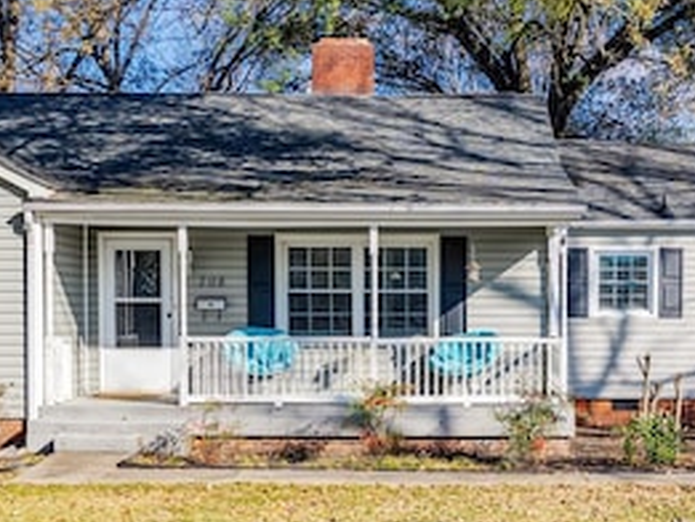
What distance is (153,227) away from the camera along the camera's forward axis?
13860mm

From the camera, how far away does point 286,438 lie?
40.6 feet

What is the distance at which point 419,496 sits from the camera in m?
9.83

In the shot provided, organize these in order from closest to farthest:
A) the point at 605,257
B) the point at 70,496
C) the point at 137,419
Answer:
the point at 70,496 < the point at 137,419 < the point at 605,257

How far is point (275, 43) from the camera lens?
77.0 feet

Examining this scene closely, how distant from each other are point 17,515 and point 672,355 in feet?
32.0

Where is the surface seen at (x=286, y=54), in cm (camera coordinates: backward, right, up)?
(-2441, -139, 477)

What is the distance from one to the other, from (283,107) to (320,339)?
5.59 meters

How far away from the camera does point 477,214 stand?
1261 cm

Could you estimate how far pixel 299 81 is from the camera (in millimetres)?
25362

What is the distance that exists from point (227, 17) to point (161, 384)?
423 inches

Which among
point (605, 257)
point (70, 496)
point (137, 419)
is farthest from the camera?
point (605, 257)

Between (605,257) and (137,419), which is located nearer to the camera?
(137,419)

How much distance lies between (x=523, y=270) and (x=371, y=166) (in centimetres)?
255

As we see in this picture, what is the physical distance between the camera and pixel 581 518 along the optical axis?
8.76 metres

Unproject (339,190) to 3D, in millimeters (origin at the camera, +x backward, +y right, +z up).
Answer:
(-13390, -87, 896)

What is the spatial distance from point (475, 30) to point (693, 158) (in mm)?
7172

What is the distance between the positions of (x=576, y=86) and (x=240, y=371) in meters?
13.9

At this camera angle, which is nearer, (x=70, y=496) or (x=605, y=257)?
(x=70, y=496)

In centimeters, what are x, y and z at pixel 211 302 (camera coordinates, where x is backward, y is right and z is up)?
(-1422, -183, -57)

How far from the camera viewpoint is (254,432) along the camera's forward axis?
12353 millimetres

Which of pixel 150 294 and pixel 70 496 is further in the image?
pixel 150 294

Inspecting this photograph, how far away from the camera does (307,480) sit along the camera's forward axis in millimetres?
10648
